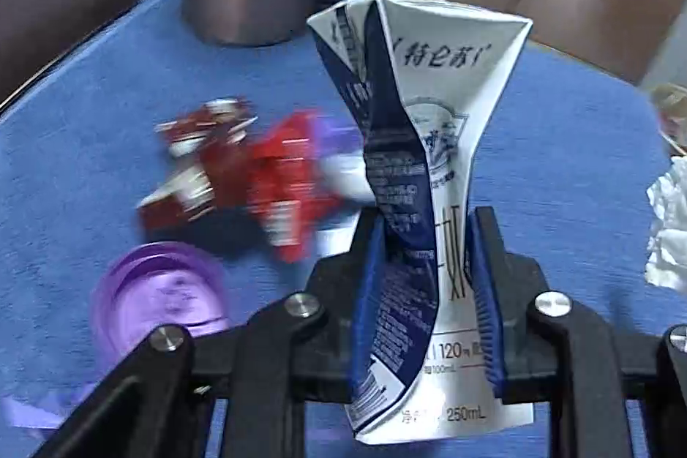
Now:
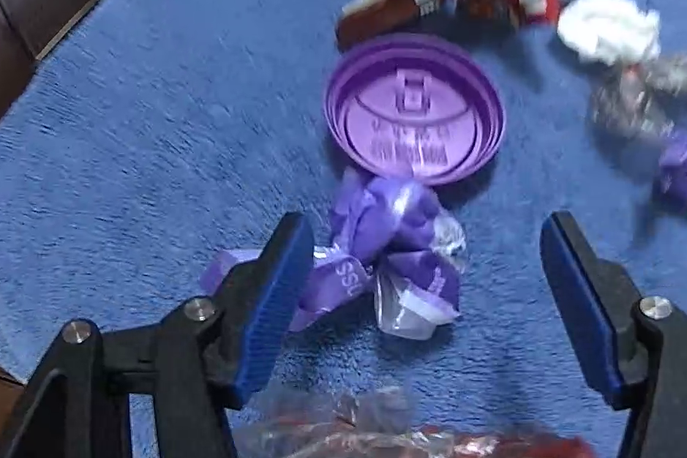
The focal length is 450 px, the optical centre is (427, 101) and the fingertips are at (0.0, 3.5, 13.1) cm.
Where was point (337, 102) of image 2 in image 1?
[115, 290]
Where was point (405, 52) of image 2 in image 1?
[179, 253]
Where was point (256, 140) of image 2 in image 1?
[65, 303]
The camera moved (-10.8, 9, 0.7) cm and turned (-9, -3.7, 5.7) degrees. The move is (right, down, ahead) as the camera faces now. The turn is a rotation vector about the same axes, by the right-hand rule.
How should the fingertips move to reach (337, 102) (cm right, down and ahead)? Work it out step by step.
In image 1: (115, 290)
Lens distortion: too large to triangulate
Depth ~ 21.1 cm
Right of the camera = (x - centre x) * depth / focal length = (337 - 427) * 21.1 / 450 = -4.2 cm
Down from the camera = (y - centre y) * depth / focal length = (102 - 101) * 21.1 / 450 = 0.0 cm
Offset = (right, down, depth) - fingertips = (-4.2, 0.0, 21.1) - (0.0, 3.5, 13.1) = (-4.2, -3.5, 8.0) cm
Between the fingers? no
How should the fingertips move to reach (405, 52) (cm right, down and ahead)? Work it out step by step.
In image 1: (179, 253)
Lens distortion: too large to triangulate
Depth ~ 23.6 cm
Right of the camera = (x - centre x) * depth / focal length = (405 - 427) * 23.6 / 450 = -1.2 cm
Down from the camera = (y - centre y) * depth / focal length = (52 - 101) * 23.6 / 450 = -2.6 cm
Offset = (right, down, depth) - fingertips = (-1.2, -2.6, 23.6) - (0.0, 3.5, 13.1) = (-1.2, -6.1, 10.5) cm
Between the fingers? no
